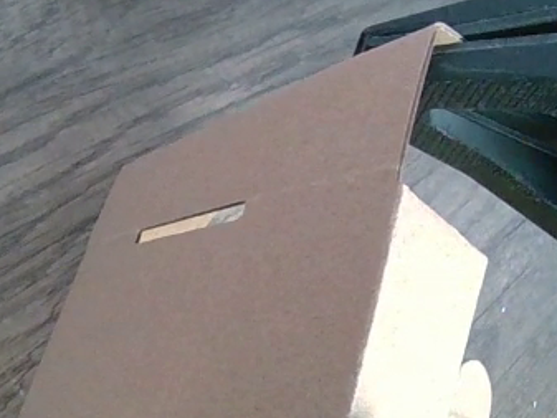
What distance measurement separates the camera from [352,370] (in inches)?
3.75

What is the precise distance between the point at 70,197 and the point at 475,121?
0.128 m

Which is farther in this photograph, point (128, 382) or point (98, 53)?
point (98, 53)

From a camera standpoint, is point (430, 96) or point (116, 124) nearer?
point (430, 96)

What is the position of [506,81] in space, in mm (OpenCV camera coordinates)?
(42, -23, 123)

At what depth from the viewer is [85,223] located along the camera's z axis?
20.9cm

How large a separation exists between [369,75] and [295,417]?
0.221 ft

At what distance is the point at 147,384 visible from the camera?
0.134 m

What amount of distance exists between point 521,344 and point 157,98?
0.211 m

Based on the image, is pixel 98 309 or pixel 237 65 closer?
pixel 98 309

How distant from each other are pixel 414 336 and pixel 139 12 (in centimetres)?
17.6

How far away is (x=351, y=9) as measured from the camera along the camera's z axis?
29.7 cm

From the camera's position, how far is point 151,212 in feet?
0.578

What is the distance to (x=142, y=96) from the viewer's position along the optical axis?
0.230 metres

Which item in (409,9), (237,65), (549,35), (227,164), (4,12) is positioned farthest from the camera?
(409,9)

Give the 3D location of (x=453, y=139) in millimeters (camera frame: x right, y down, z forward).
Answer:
(37, -15, 141)

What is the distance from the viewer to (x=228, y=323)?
4.82 inches

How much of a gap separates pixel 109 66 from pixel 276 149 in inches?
4.31

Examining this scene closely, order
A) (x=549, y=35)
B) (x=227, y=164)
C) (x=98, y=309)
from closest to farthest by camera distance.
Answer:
(x=549, y=35) → (x=227, y=164) → (x=98, y=309)

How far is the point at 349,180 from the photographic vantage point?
11.7 cm

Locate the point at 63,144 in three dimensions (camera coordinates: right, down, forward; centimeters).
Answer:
(-7.1, -2.1, 21.1)

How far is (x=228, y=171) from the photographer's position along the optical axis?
15.2cm

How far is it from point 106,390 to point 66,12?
0.445ft
